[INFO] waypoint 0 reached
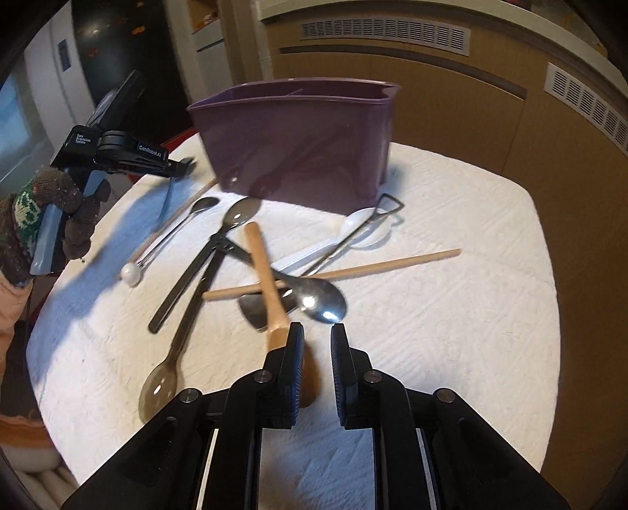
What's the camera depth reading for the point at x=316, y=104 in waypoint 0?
13.6 centimeters.
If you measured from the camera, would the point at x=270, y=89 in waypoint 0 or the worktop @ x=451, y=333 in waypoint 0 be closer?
Should be the worktop @ x=451, y=333 in waypoint 0.
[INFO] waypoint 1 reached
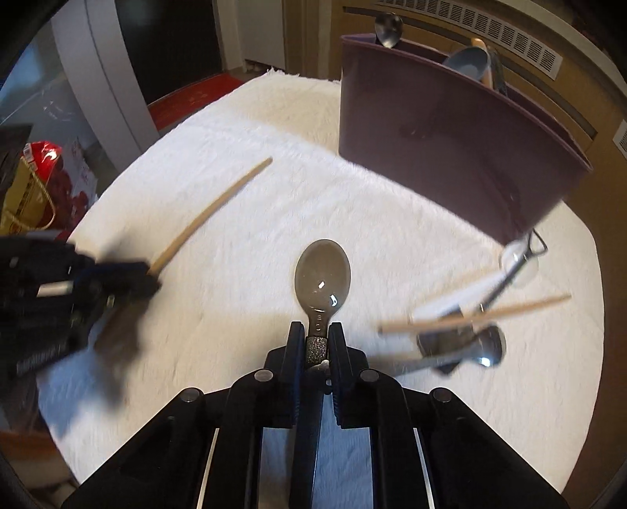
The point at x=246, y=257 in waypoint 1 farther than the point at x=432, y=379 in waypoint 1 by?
About 3.4 centimeters.
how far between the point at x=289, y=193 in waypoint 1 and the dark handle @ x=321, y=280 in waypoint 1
Around 7.6 centimeters, point to point.
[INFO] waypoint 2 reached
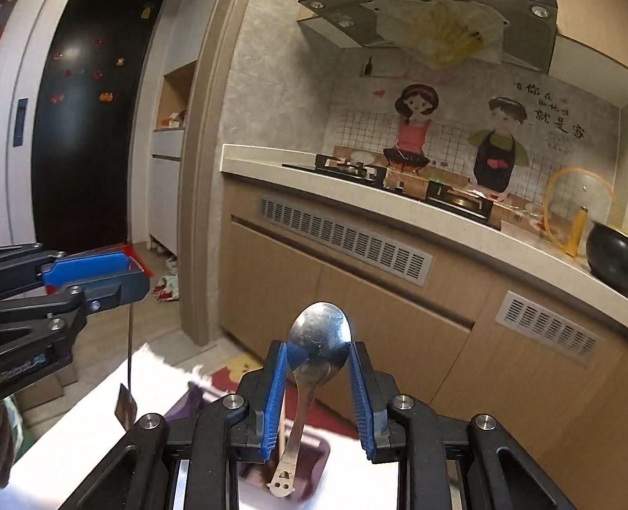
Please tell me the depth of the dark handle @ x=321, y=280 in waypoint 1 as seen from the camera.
Maybe 13.6 centimeters.
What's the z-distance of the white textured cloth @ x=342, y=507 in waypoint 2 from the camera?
I'd estimate 25.9 centimeters.
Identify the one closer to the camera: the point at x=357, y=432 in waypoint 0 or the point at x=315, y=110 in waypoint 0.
The point at x=357, y=432 in waypoint 0 is nearer.
